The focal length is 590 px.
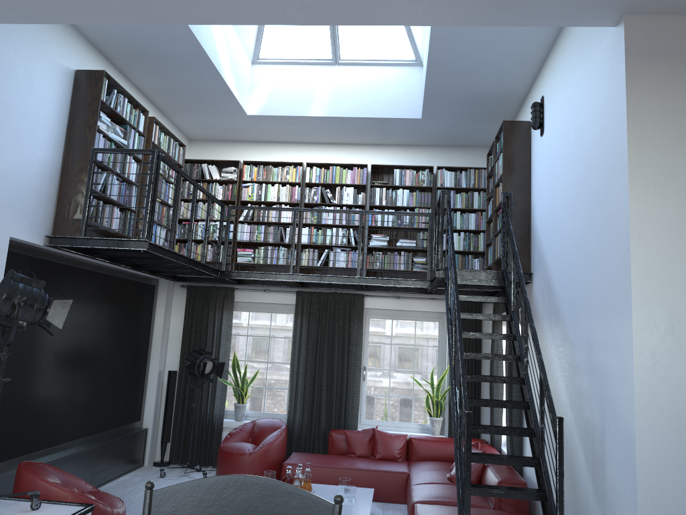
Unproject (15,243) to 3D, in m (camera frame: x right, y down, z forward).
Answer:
(-2.80, 0.09, 5.08)

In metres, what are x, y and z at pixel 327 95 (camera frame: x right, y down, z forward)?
(-0.20, -1.76, 7.58)

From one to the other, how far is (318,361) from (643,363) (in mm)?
5098

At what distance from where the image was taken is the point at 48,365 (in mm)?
5642

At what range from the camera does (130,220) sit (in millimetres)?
6357

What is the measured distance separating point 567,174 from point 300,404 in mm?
4725

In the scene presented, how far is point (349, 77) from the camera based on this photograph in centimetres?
760

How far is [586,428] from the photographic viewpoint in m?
4.07

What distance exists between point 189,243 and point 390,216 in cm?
285

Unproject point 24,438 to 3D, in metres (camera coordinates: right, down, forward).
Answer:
(-2.85, 1.84, 5.32)

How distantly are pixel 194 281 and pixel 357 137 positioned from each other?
3.04 meters

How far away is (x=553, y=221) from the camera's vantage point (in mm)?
5213

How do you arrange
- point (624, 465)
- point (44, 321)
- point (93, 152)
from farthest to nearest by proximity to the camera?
1. point (93, 152)
2. point (44, 321)
3. point (624, 465)

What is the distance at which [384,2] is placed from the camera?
369cm

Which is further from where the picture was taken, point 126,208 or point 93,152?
point 126,208

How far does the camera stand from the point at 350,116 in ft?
24.6

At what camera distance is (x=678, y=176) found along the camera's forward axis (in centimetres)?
347

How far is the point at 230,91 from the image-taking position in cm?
693

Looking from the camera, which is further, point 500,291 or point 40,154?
point 500,291

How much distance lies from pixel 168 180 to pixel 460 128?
12.3ft

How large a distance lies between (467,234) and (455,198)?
1.70 ft

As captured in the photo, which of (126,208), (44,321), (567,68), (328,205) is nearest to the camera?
(44,321)

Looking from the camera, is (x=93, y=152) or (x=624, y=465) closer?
(x=624, y=465)
